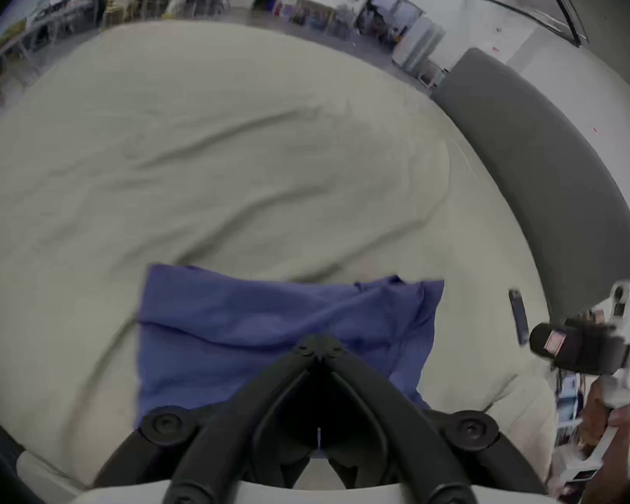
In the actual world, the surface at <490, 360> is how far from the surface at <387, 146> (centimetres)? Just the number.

49.3

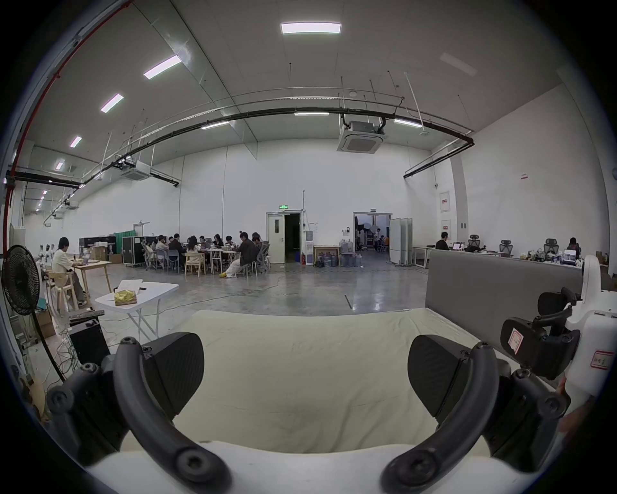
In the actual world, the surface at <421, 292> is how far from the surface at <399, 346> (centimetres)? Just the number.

302.1

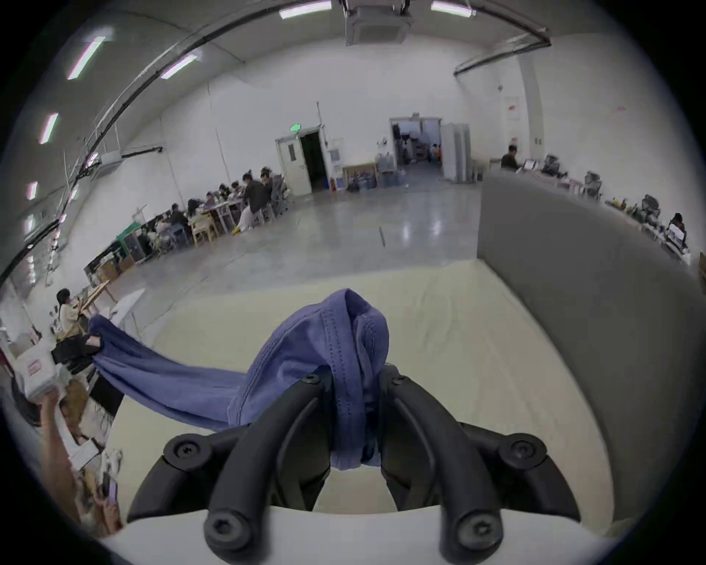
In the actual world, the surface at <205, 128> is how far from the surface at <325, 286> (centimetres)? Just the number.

801.0

